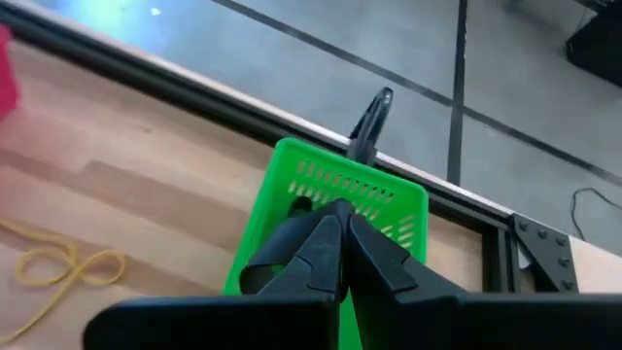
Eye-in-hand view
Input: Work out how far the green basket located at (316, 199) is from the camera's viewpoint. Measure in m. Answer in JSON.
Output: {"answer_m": 0.25}
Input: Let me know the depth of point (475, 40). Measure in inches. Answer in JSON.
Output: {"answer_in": 90}
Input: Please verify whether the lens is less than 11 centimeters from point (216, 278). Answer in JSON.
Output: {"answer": false}
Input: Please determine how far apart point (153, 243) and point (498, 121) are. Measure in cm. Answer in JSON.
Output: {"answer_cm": 210}
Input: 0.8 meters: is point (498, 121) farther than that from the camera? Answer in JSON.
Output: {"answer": true}
